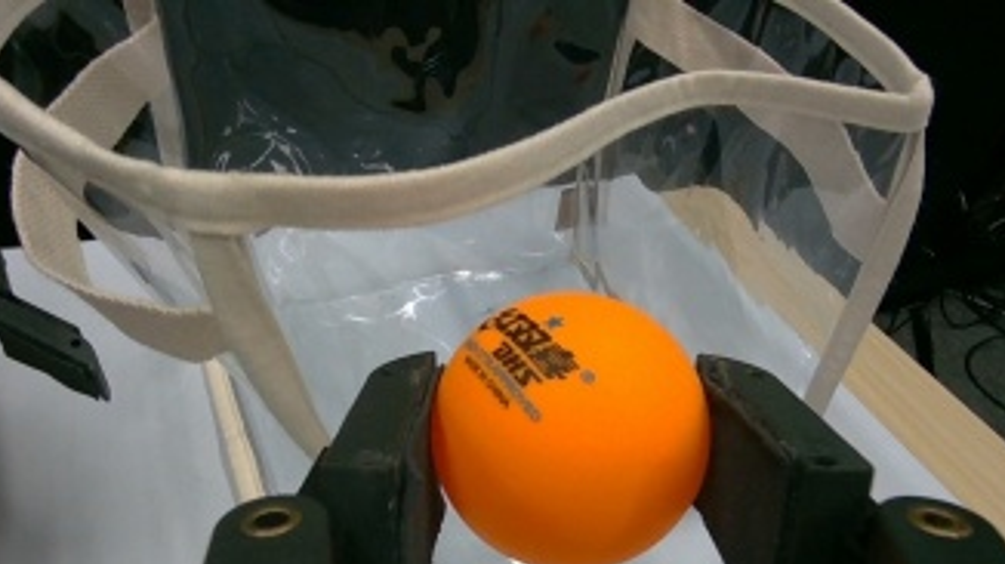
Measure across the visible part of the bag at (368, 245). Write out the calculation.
True span: about 25.5 cm
Opposite edges: (23, 245), (901, 245)
Apparent span = 901 - 23 = 878 px
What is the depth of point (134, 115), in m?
0.235
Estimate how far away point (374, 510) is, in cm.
7.3
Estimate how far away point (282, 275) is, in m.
0.399
